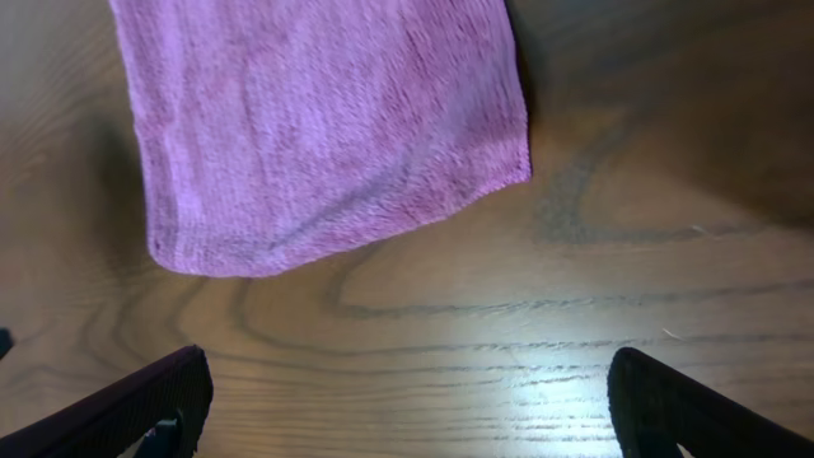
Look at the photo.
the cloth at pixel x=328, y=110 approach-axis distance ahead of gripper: 16 cm
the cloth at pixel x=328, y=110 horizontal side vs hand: Left
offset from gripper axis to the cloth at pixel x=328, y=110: 4 cm to the left, then 4 cm up
